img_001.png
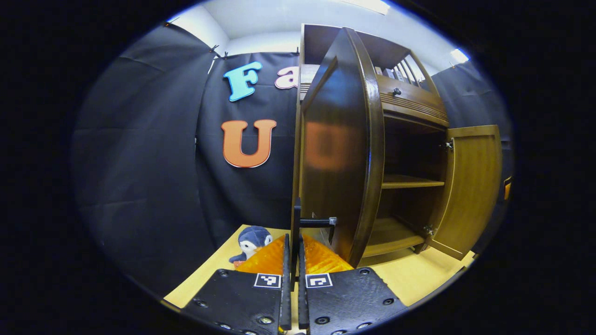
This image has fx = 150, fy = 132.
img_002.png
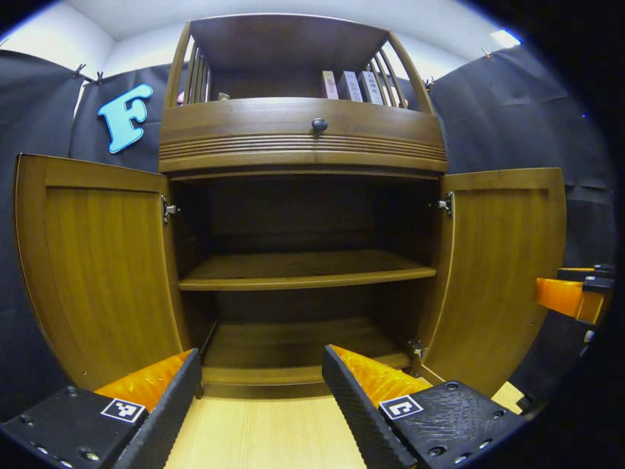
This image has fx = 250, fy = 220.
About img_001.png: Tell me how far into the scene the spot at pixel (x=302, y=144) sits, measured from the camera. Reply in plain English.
I'd say 0.326m.

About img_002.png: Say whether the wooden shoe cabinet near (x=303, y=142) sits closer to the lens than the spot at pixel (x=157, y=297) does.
no

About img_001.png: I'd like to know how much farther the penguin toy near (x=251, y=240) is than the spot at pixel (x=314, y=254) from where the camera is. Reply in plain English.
0.231m.

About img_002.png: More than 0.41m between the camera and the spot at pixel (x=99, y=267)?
no

